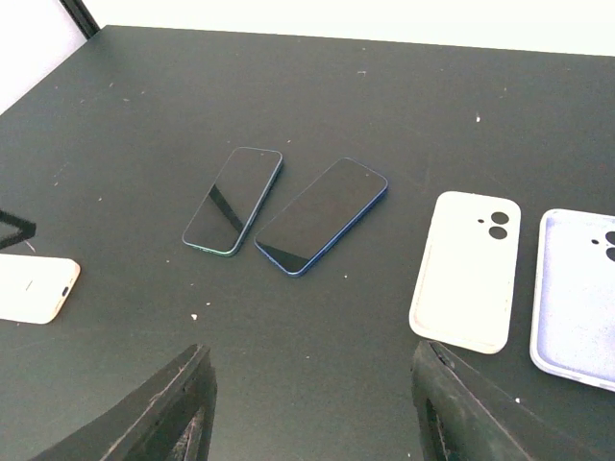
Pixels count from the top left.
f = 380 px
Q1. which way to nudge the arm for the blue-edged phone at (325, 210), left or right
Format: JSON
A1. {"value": "right"}

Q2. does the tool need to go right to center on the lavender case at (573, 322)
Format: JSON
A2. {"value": true}

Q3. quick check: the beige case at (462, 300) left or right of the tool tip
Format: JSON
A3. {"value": "right"}

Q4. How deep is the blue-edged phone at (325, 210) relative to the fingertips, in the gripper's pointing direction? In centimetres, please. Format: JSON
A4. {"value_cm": 29.7}

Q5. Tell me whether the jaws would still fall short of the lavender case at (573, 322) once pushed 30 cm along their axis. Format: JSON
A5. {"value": false}

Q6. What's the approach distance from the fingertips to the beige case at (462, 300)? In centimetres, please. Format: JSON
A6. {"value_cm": 19.4}

